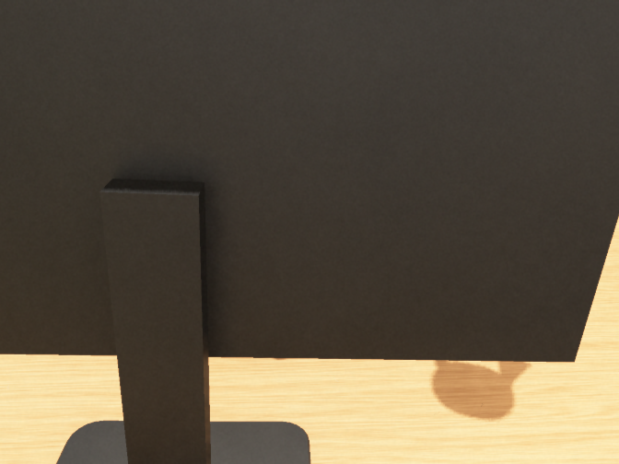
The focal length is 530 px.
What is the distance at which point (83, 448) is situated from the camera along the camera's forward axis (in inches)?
18.71

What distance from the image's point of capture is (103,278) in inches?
13.87

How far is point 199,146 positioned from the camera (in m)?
0.321

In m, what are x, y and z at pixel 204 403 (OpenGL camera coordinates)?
(-0.072, -0.117, -0.364)

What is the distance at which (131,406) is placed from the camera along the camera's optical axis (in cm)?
36.2

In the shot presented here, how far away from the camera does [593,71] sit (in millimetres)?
313

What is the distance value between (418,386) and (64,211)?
42.1 centimetres

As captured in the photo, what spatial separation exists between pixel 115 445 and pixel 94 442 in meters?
0.020

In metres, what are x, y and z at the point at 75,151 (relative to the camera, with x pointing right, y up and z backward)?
(-0.139, 0.048, -0.318)

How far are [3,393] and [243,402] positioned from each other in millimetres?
245

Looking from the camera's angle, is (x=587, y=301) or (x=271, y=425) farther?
(x=271, y=425)

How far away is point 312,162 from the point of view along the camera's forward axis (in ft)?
1.075

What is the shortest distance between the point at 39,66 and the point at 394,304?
264 millimetres

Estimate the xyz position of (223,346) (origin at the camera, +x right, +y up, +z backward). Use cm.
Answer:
(-6.1, -8.1, -37.8)

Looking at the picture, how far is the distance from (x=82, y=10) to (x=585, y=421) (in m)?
0.584

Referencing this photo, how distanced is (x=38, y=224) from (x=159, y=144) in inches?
3.73

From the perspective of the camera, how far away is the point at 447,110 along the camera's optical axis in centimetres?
31.9

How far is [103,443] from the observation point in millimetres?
482

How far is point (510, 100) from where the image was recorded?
1.043 feet
